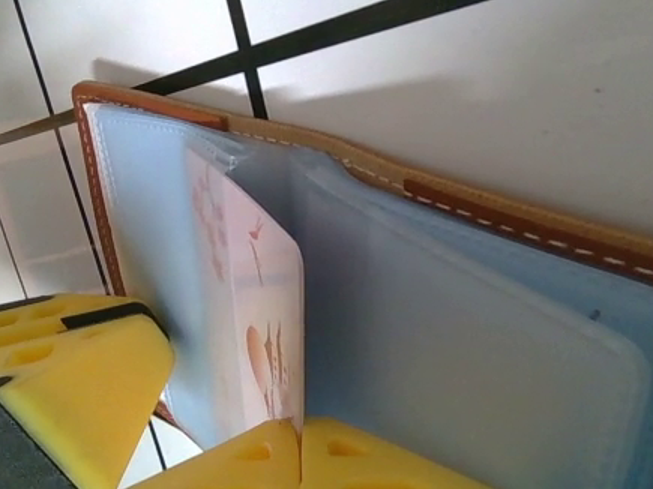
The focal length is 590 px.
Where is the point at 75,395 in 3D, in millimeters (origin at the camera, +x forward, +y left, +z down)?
(124, 54, 32)

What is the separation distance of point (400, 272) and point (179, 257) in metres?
0.06

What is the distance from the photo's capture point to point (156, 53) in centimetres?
12.5

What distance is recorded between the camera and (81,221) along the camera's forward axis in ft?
0.61

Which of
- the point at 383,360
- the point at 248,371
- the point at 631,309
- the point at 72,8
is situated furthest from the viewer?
the point at 72,8

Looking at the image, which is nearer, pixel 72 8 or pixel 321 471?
pixel 321 471

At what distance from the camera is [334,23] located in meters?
0.09

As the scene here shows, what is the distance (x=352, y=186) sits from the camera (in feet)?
0.29

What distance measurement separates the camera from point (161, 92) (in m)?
0.13

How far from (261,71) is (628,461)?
0.08 metres

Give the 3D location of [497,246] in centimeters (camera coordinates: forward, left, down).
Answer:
(7.6, -2.1, 0.0)

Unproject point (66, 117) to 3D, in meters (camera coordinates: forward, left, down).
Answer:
(0.169, 0.076, -0.037)

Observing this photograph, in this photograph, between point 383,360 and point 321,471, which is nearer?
point 321,471

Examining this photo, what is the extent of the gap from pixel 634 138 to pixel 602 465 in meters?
0.04

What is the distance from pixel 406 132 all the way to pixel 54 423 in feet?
0.30

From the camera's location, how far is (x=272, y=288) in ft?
0.32

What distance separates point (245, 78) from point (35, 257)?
0.559ft

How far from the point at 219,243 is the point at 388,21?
5.2 cm

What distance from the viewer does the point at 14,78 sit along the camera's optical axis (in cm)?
18.8

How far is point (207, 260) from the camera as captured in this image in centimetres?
12.0

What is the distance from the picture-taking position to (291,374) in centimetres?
9.7

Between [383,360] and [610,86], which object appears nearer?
[610,86]

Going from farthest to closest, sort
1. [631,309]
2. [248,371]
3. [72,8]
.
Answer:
[72,8], [248,371], [631,309]
